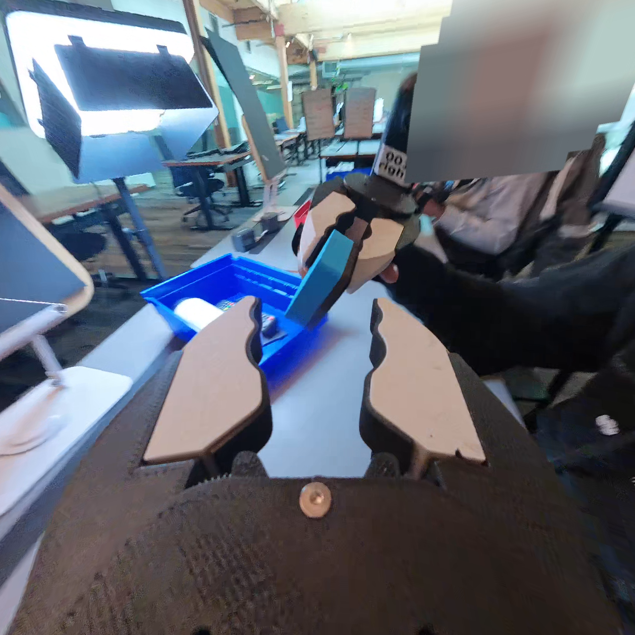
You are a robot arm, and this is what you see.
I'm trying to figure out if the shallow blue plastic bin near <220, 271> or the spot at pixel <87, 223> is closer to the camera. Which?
The shallow blue plastic bin near <220, 271>.
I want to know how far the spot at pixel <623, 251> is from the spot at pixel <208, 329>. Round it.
0.44 m.
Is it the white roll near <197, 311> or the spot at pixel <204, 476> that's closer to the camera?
The spot at pixel <204, 476>.
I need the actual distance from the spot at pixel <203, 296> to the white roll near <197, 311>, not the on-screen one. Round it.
0.12 m.
